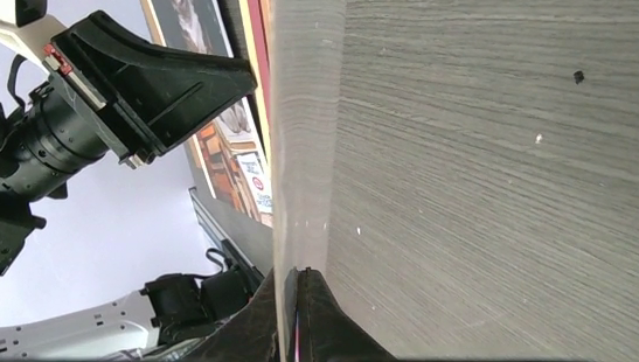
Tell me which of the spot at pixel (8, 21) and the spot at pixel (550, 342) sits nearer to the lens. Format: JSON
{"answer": "spot at pixel (550, 342)"}
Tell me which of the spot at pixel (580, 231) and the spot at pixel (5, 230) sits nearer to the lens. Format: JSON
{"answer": "spot at pixel (580, 231)"}
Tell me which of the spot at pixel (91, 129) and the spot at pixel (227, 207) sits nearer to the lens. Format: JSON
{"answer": "spot at pixel (91, 129)"}
